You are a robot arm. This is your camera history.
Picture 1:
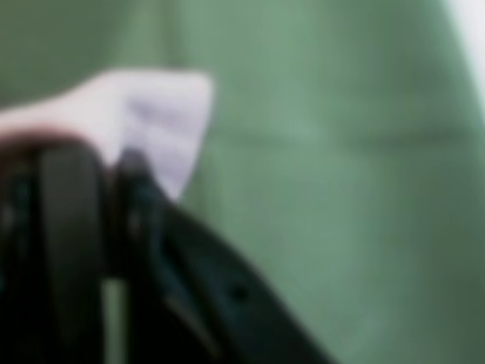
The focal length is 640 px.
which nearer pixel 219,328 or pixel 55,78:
pixel 219,328
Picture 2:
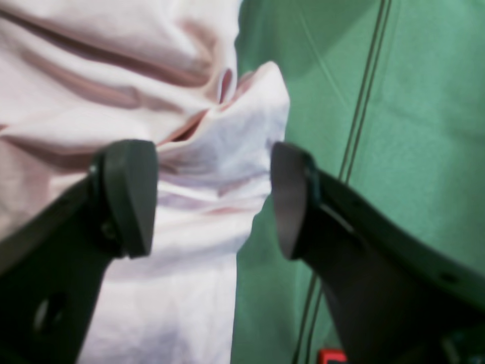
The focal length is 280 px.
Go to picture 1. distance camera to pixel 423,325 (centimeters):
33.0
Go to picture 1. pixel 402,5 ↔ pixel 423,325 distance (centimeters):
18.5
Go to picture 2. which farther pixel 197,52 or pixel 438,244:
pixel 438,244
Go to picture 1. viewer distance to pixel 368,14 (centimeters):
39.4
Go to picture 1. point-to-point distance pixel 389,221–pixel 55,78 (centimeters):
18.2
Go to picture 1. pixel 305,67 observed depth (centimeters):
36.7
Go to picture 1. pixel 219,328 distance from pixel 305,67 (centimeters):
30.2
